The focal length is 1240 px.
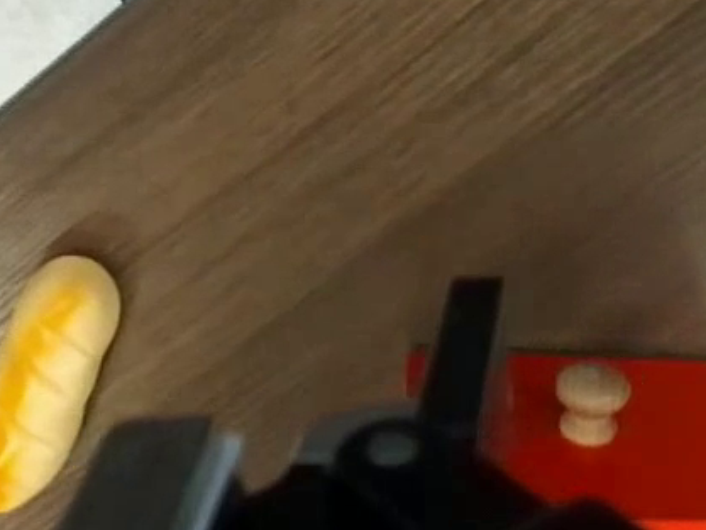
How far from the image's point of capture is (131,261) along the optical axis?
1.410 feet

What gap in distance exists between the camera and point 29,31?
119.6 cm

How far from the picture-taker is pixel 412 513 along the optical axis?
0.106 metres

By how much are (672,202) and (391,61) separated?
10.3cm

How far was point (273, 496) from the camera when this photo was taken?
4.73 inches

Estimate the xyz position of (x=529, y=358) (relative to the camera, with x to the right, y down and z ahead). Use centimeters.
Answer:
(6.0, 3.2, 42.8)

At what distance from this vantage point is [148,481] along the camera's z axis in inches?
4.45

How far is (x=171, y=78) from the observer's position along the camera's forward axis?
39.6 cm

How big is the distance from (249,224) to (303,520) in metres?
0.305

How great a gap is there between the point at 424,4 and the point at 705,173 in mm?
107

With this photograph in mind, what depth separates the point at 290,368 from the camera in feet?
1.461

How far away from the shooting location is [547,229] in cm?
41.0

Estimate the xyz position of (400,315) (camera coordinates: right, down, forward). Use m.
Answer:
(0.017, 0.017, 0.432)

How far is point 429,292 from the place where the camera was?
427 mm

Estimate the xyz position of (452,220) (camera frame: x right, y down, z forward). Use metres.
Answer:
(0.033, -0.014, 0.412)
